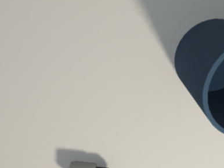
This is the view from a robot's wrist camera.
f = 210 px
<question>What is the depth value of the surface at x=139, y=24?
A: 530 millimeters
B: 190 millimeters
C: 885 millimeters
D: 318 millimeters</question>
<answer>B</answer>
<question>Could you tell me how far apart the surface at x=85, y=6 and the surface at x=168, y=53 really are?
A: 84 millimeters
B: 48 millimeters
C: 260 millimeters
D: 148 millimeters</question>
<answer>A</answer>
<question>How far does the camera sit from the surface at x=85, y=6?
A: 188 millimeters
B: 108 millimeters
C: 61 millimeters
D: 35 millimeters</question>
<answer>A</answer>
<question>Quick one: depth of the surface at x=65, y=68?
A: 138 millimeters
B: 209 millimeters
C: 91 millimeters</question>
<answer>B</answer>
